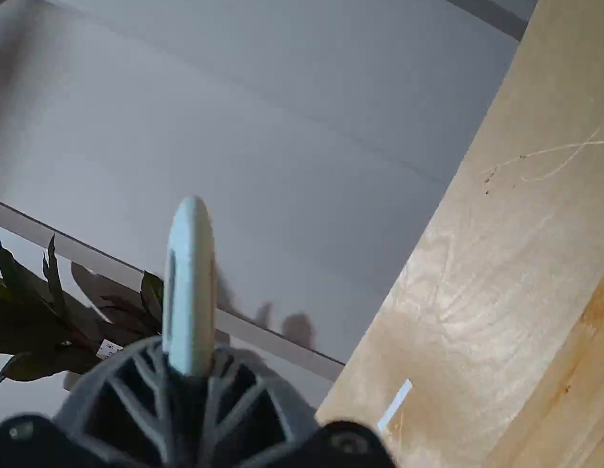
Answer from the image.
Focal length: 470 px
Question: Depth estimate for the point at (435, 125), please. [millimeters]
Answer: 1546 mm

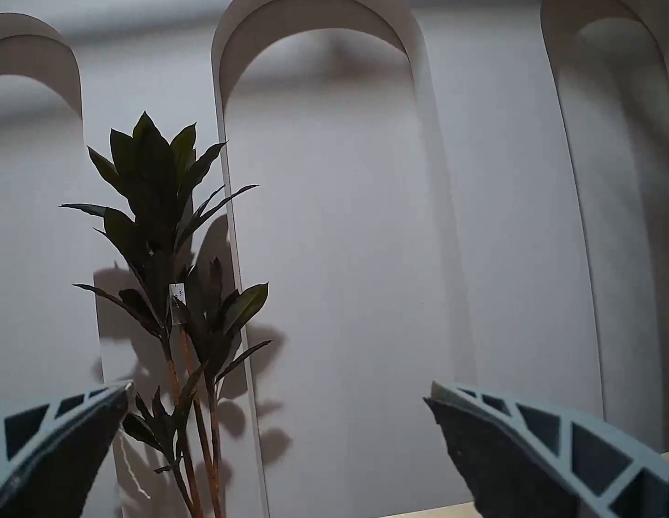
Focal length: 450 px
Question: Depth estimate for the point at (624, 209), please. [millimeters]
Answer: 1916 mm

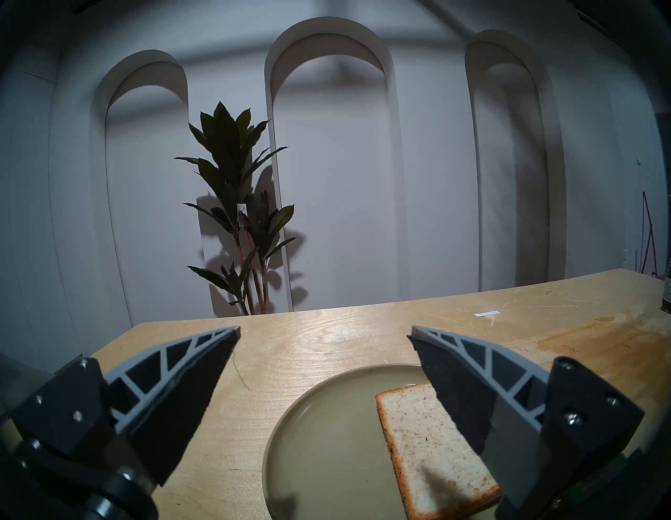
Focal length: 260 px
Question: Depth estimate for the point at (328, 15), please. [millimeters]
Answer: 1365 mm

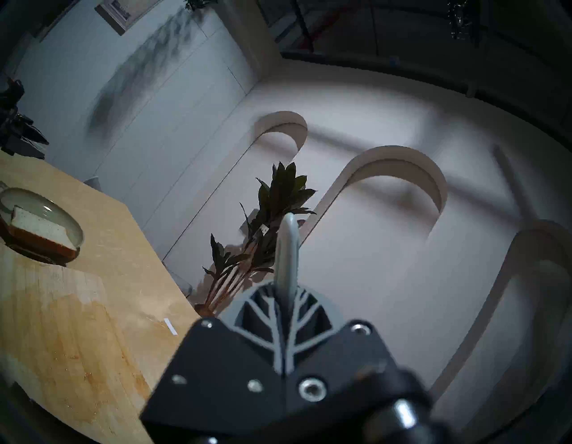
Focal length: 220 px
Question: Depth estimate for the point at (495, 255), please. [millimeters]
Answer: 1132 mm

